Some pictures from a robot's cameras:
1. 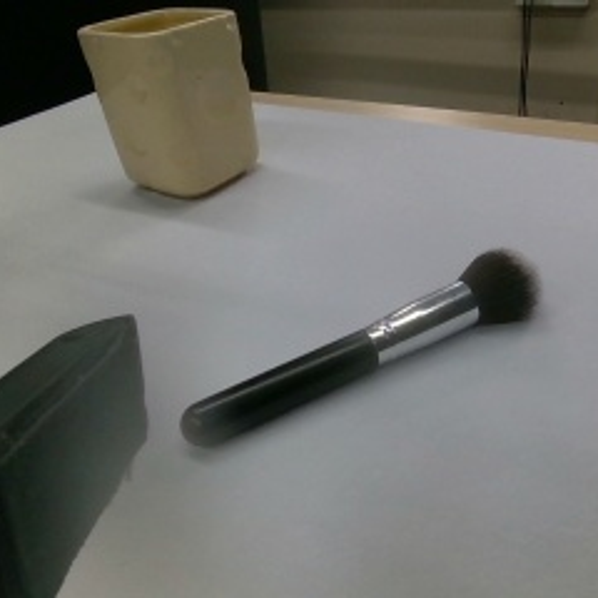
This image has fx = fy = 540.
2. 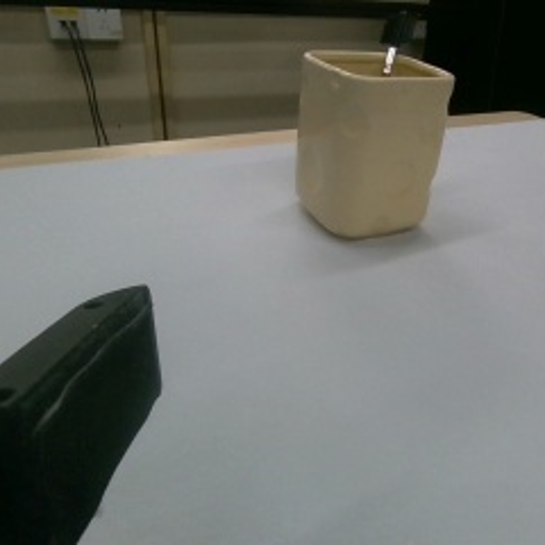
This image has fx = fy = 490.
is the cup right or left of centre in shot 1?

left

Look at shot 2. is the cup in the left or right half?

right

